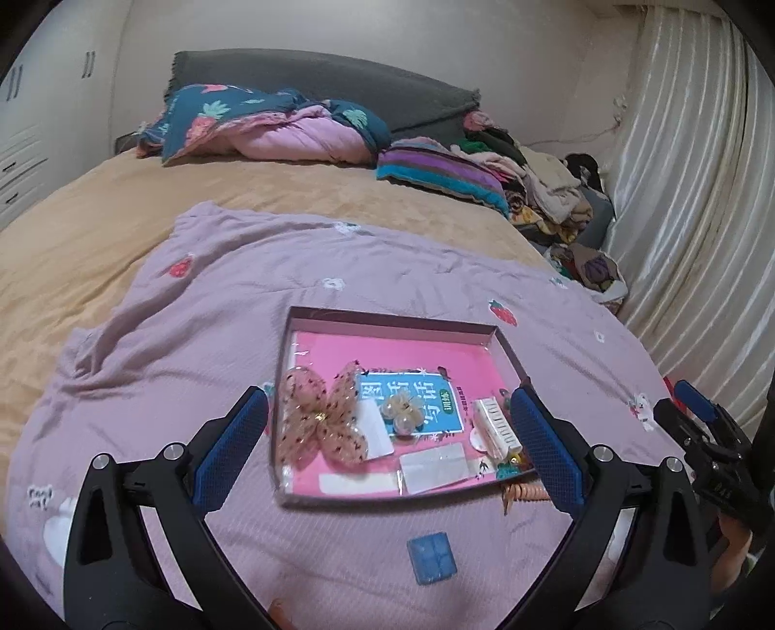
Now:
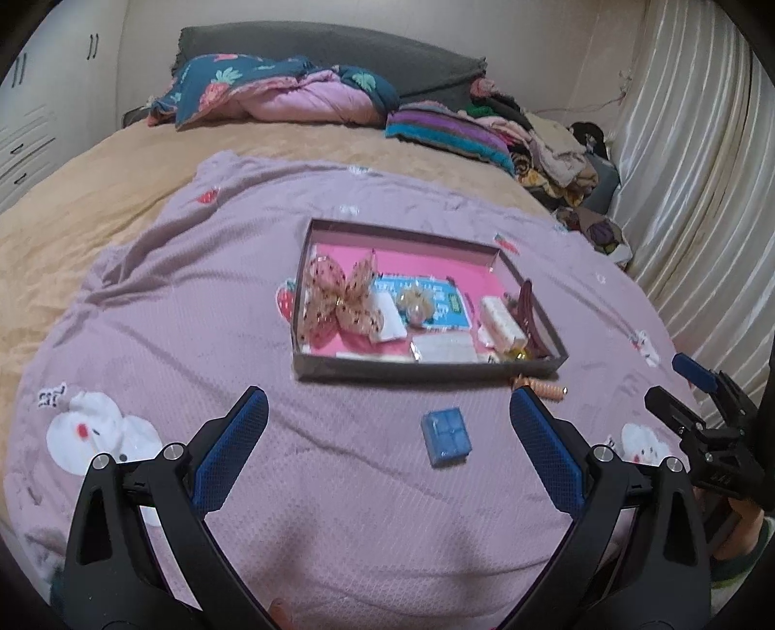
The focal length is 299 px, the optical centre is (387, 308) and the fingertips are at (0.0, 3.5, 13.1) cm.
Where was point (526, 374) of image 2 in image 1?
[518, 482]
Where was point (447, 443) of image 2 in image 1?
[432, 568]
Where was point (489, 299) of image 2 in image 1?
[483, 402]
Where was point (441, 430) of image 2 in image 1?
[426, 557]
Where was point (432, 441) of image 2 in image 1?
[417, 568]
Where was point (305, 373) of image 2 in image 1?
[288, 502]
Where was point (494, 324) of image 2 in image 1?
[487, 431]
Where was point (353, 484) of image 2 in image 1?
[340, 604]
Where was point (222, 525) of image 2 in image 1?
out of view
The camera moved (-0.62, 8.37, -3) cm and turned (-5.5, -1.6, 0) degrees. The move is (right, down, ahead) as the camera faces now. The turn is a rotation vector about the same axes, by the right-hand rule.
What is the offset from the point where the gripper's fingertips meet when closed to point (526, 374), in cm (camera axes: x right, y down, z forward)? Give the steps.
In image 1: (518, 482)
Lens distortion: too large to triangulate
Estimated depth ≈ 30.0 cm
Right of the camera ≈ 15.4 cm
Down from the camera ≈ 7.3 cm
From the fingertips = (right, down, depth) - fingertips = (15.4, 7.3, 30.0) - (0.0, 3.5, 13.1) = (15.4, 3.8, 16.9) cm
Between the fingers? no
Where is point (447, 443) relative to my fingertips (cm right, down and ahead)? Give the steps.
In image 1: (432, 568)
Lens distortion: too large to triangulate
Estimated depth ≈ 21.7 cm
Right of the camera ≈ 4.8 cm
Down from the camera ≈ 10.7 cm
From the fingertips = (right, down, depth) - fingertips = (4.8, 10.7, 21.7) - (0.0, 3.5, 13.1) = (4.8, 7.2, 8.6) cm
Between the fingers? no
